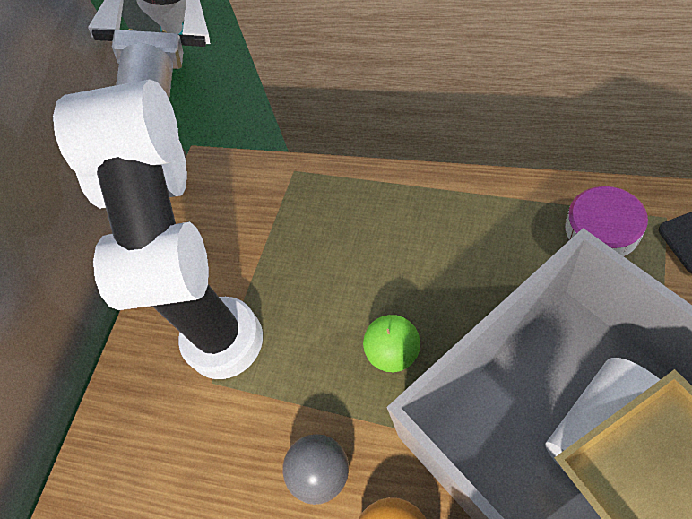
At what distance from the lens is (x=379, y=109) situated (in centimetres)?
112.6

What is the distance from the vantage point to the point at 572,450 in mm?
490

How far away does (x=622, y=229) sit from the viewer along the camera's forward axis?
2.158 feet

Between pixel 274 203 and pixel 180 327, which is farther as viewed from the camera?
pixel 274 203

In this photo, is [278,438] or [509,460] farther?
[278,438]

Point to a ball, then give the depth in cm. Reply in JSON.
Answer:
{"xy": [315, 469], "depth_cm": 55.7}

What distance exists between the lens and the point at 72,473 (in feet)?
2.18

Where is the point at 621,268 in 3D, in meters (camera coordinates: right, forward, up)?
(0.259, 0.550, -0.008)

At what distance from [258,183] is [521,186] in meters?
0.36

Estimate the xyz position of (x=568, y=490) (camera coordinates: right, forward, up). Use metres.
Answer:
(0.216, 0.568, -0.225)

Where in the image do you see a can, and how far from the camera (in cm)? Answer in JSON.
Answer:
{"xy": [609, 217], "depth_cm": 66.8}

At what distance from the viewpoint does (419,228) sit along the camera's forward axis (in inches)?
29.35

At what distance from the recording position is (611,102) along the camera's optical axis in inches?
38.88

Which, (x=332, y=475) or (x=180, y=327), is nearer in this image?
(x=332, y=475)

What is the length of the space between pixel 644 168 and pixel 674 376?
2.445ft

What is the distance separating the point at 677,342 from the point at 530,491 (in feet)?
0.66

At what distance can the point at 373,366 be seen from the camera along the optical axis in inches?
26.22

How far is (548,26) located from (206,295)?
66.2 centimetres

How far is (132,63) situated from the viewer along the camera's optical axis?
22.86 inches
